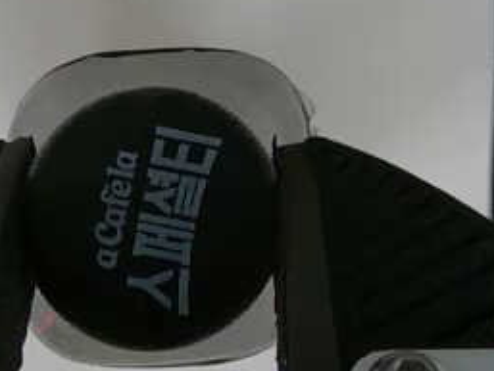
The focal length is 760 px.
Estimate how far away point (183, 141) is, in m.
0.105
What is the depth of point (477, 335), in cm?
7.7
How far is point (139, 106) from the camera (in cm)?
10.7
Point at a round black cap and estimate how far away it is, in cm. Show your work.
Location: (152, 216)
Edge pixels: (150, 89), (150, 348)
Span in pixels = 348 - 89 = 259 px
Real span: about 3.6 cm
Distance = focal length * real span / span in pixels = 760 * 3.6 / 259 = 10.6 cm
